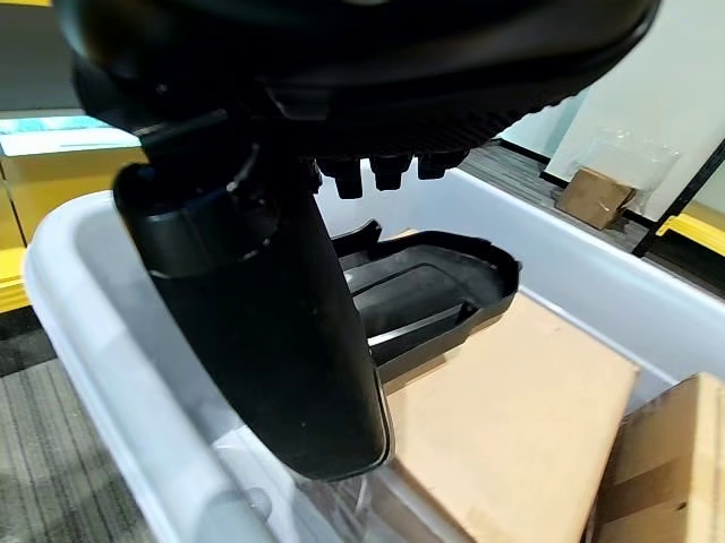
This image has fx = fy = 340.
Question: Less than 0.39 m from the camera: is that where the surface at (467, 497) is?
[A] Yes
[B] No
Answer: [A]

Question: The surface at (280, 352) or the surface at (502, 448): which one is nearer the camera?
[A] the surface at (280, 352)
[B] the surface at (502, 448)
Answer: [A]

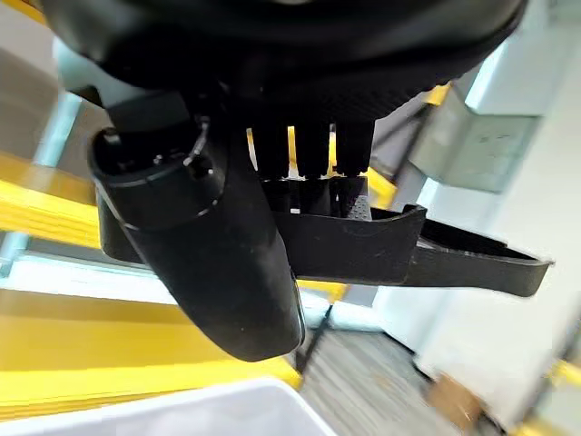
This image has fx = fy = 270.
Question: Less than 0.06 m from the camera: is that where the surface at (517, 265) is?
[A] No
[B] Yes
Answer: [A]

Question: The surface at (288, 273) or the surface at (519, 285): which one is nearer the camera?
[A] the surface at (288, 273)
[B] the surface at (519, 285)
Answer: [A]

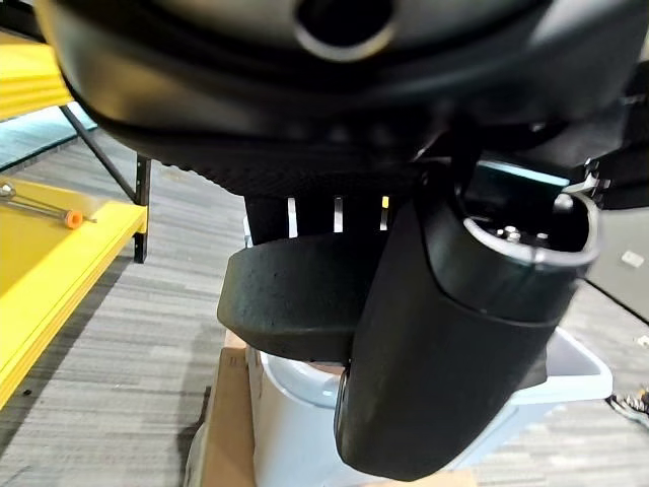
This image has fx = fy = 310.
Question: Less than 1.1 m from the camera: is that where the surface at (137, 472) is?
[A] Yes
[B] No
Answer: [A]

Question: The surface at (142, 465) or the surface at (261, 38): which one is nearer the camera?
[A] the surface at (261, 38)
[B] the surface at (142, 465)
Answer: [A]

